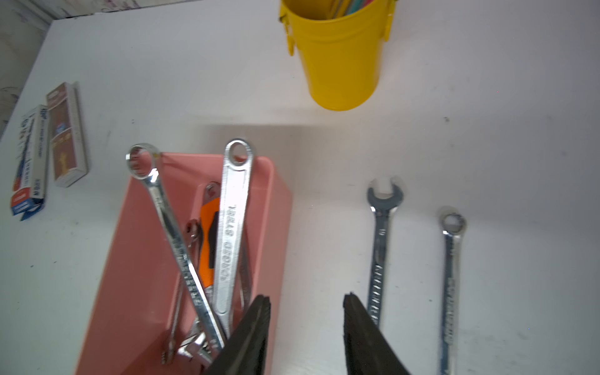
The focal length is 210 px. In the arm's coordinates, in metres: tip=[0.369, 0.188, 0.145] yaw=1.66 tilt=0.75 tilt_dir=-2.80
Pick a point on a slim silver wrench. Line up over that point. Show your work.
Slim silver wrench: at (142, 158)
Going straight down, the gripper lands at: (331, 271)
Offset right in the image ≈ -0.178 m
Offset up in the image ≈ 0.104 m
Image right, in the arm's axes = (cos(yaw), sin(yaw)) = (cos(1.66), sin(1.66)) = (-0.089, 0.996)
Image up, in the arm's axes = (-sin(yaw), cos(yaw)) = (-0.996, -0.089)
Move = offset right × image right + offset up × image up = -0.178 × (-0.089, 0.996) + 0.104 × (-0.996, -0.089) = (-0.088, -0.187) m
New position = tip + move = (0.369, 0.188) + (-0.088, -0.187) = (0.281, 0.001) m
Distance to move = √((-0.088)² + (-0.187)²) = 0.207 m
Lined up before the move (within 0.02 m)? 0.207 ≥ 0.02, so no
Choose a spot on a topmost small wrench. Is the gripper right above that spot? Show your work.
Topmost small wrench: at (384, 206)
Going straight down, the gripper lands at: (331, 271)
Offset right in the image ≈ 0.060 m
Offset up in the image ≈ 0.064 m
Image right, in the arm's axes = (cos(yaw), sin(yaw)) = (cos(1.66), sin(1.66)) = (-0.089, 0.996)
Image up, in the arm's axes = (-sin(yaw), cos(yaw)) = (-0.996, -0.089)
Move = offset right × image right + offset up × image up = 0.060 × (-0.089, 0.996) + 0.064 × (-0.996, -0.089) = (-0.069, 0.054) m
New position = tip + move = (0.369, 0.188) + (-0.069, 0.054) = (0.300, 0.242) m
Distance to move = √((-0.069)² + 0.054²) = 0.088 m
Lined up (within 0.02 m)? 0.088 ≥ 0.02, so no
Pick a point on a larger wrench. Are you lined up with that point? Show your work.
Larger wrench: at (236, 168)
Going straight down, the gripper lands at: (331, 271)
Offset right in the image ≈ -0.070 m
Offset up in the image ≈ 0.085 m
Image right, in the arm's axes = (cos(yaw), sin(yaw)) = (cos(1.66), sin(1.66)) = (-0.089, 0.996)
Image up, in the arm's axes = (-sin(yaw), cos(yaw)) = (-0.996, -0.089)
Move = offset right × image right + offset up × image up = -0.070 × (-0.089, 0.996) + 0.085 × (-0.996, -0.089) = (-0.078, -0.077) m
New position = tip + move = (0.369, 0.188) + (-0.078, -0.077) = (0.291, 0.111) m
Distance to move = √((-0.078)² + (-0.077)²) = 0.110 m
Lined up (within 0.02 m)? 0.110 ≥ 0.02, so no
